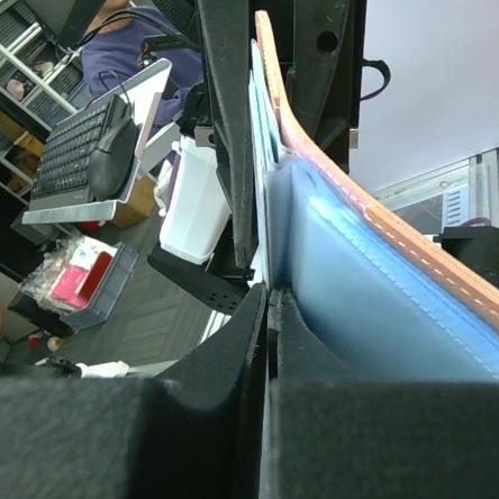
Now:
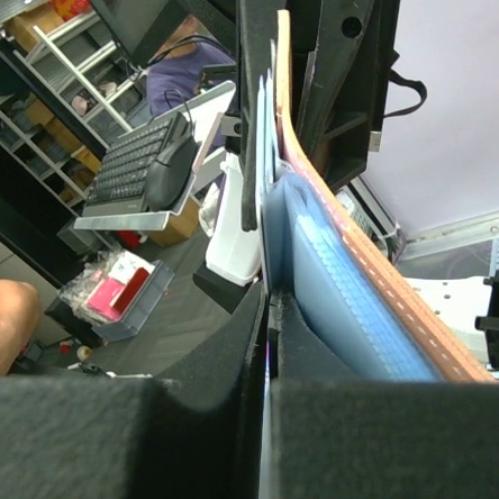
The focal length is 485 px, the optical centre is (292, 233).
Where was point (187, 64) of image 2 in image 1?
[124, 36]
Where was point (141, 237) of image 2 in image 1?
[98, 222]
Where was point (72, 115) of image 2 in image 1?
[9, 100]
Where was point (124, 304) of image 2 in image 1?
[90, 290]
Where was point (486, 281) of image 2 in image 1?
[435, 239]
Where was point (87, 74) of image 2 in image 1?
[19, 55]
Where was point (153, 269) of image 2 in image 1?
[116, 252]
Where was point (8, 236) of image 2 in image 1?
out of view
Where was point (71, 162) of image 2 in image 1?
[15, 150]
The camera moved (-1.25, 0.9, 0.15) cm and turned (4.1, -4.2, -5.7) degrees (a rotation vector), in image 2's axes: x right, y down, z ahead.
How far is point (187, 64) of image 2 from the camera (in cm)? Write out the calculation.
Same point in image 1: (124, 36)
Lens distortion: small
Without the rotation = (124, 36) rotated by (-4.1, 4.2, 5.7) degrees = (184, 66)
Parallax in x = 184 − 187 = -3 px, too small to triangulate
Depth ≈ 115.7 cm
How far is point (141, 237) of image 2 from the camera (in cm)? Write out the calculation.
Same point in image 1: (98, 222)
Lens distortion: small
Without the rotation = (98, 222) rotated by (-4.1, 4.2, 5.7) degrees = (138, 240)
Parallax in x = 138 − 141 = -3 px, too small to triangulate
Depth ≈ 444.9 cm
